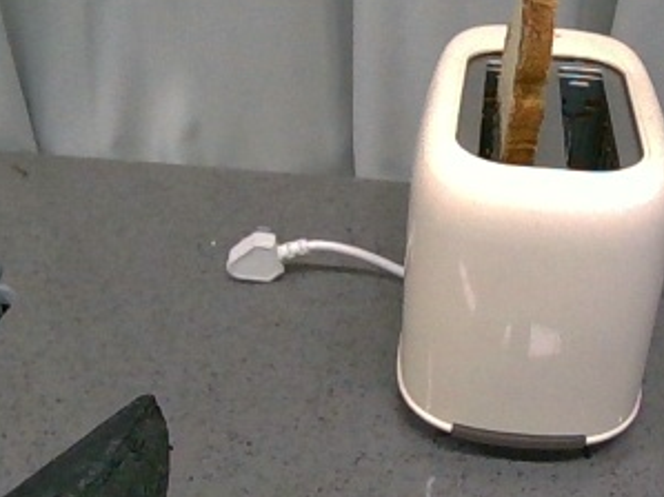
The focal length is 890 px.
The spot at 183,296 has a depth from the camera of 60.6 centimetres.
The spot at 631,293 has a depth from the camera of 40.8 centimetres.
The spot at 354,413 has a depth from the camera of 50.1 centimetres.
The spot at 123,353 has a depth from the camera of 55.6 centimetres.
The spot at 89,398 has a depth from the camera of 52.4 centimetres.
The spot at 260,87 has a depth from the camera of 72.0 centimetres.
